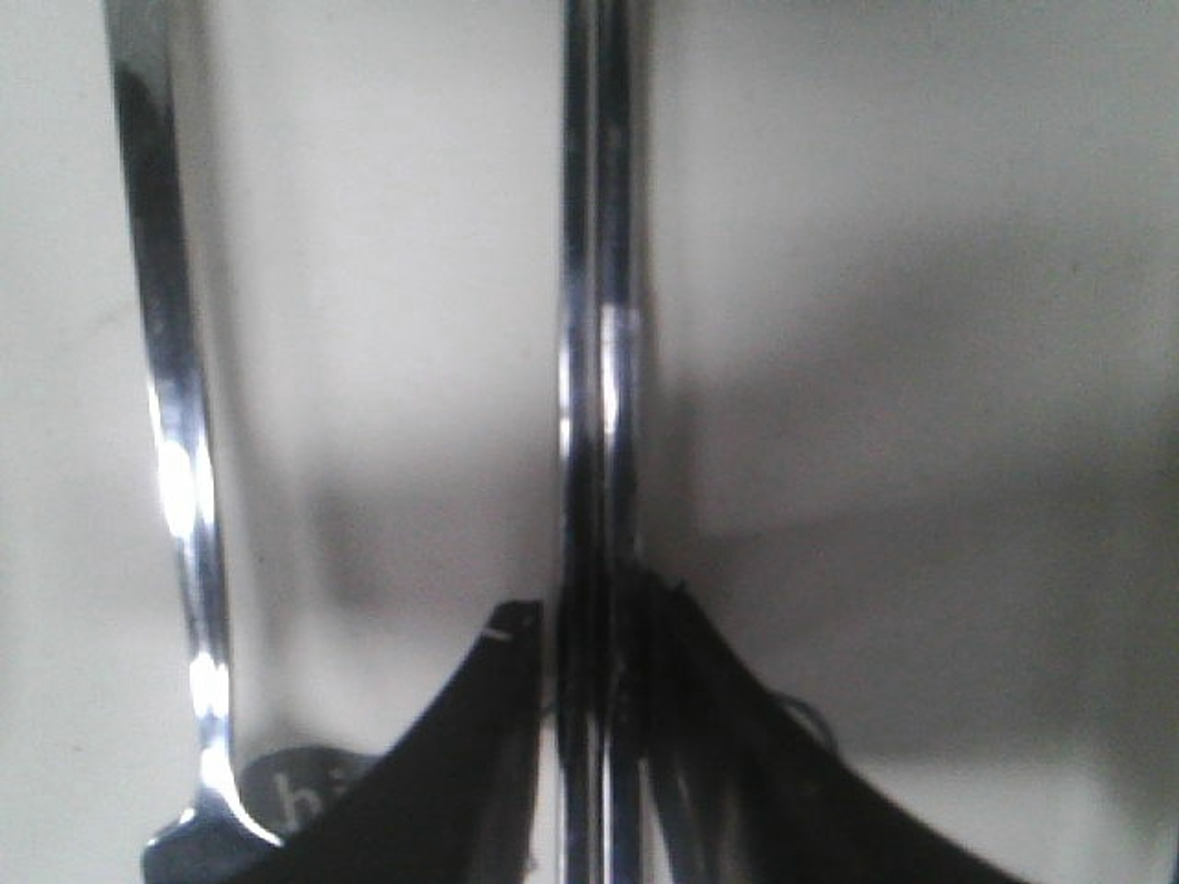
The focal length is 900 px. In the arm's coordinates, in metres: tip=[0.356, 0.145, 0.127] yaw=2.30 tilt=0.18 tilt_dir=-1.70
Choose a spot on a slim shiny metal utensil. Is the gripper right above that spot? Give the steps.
Slim shiny metal utensil: pixel (214, 838)
Going straight down, the gripper lands at: (610, 656)
Gap right in the image ≈ -0.056 m
Gap up in the image ≈ -0.029 m
Image right, in the arm's axes = (cos(yaw), sin(yaw)) = (cos(2.30), sin(2.30)) = (-0.666, 0.746)
Image up, in the arm's axes = (-sin(yaw), cos(yaw)) = (-0.746, -0.666)
Move = gap right × image right + gap up × image up = -0.056 × (-0.666, 0.746) + (-0.029) × (-0.746, -0.666) = (0.059, -0.022) m
New position = tip + move = (0.356, 0.145) + (0.059, -0.022) = (0.415, 0.123) m
Distance to move = √(0.059² + (-0.022)²) = 0.063 m
Lined up (within 0.02 m)? 0.063 ≥ 0.02, so no
